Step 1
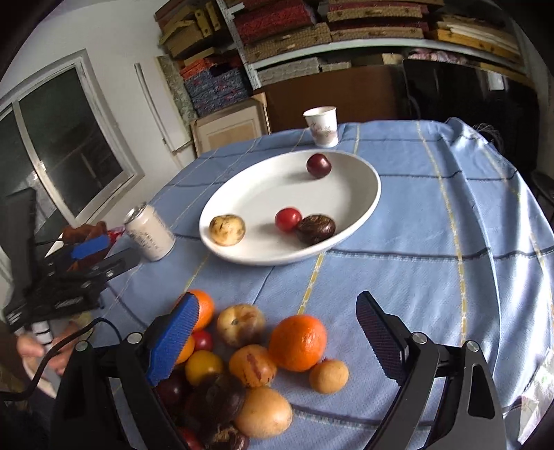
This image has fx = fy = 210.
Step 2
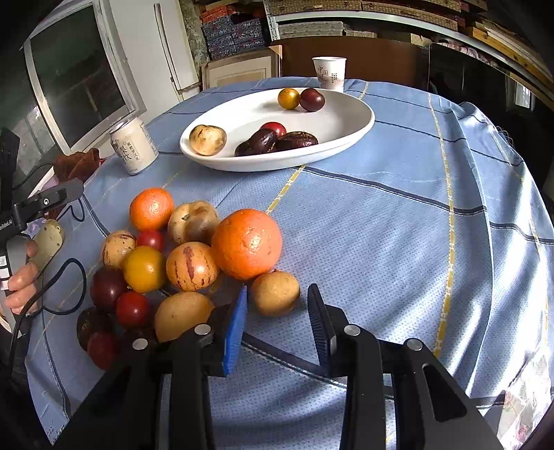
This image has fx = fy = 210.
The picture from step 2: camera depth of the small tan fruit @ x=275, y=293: 114 mm
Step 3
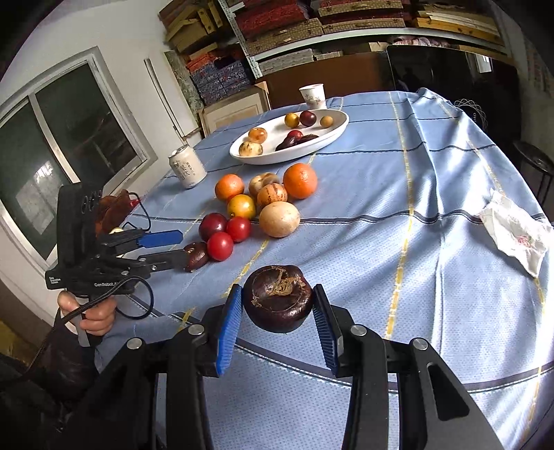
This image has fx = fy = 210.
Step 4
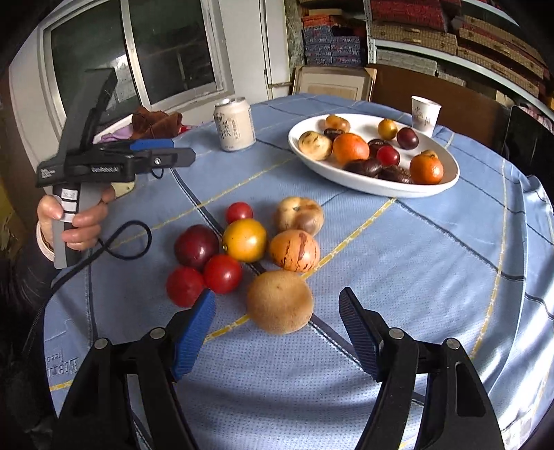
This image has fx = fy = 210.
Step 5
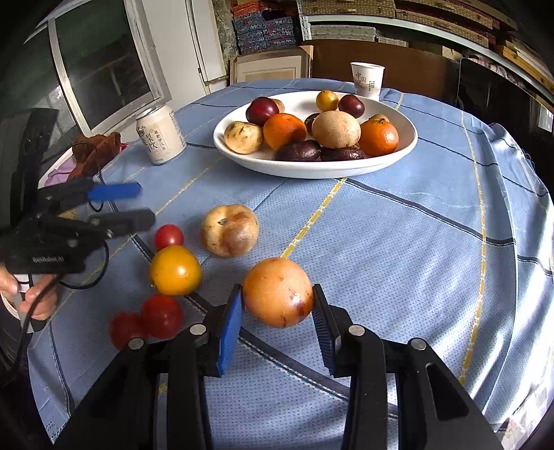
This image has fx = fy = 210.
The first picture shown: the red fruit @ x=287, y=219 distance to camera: 246 mm
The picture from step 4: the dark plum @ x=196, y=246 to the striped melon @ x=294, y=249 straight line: 79 mm
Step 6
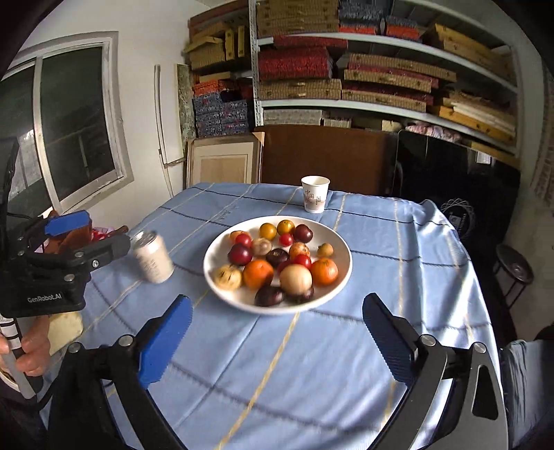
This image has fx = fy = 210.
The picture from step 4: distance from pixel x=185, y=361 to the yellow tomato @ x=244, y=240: 106 mm
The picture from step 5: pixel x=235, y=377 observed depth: 106 mm
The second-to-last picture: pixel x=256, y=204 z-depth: 194 mm
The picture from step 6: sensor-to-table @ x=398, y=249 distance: 411 mm
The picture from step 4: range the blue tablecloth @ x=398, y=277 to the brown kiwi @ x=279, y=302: 104 mm
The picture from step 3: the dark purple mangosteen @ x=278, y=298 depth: 108 mm
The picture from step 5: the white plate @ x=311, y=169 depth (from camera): 163 mm
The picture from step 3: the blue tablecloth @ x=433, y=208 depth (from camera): 182 mm
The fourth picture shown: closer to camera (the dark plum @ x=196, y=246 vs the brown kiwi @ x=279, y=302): the brown kiwi
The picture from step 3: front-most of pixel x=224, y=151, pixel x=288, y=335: pixel x=288, y=335
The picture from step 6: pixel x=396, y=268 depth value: 365 mm
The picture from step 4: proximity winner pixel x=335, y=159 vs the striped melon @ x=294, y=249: the striped melon @ x=294, y=249
